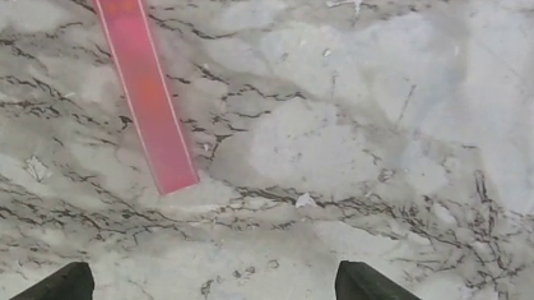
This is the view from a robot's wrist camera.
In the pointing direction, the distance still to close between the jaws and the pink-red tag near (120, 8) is 10.1 cm.
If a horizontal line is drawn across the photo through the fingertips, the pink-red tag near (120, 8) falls above it.
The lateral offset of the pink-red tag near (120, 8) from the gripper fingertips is 3.6 cm left.
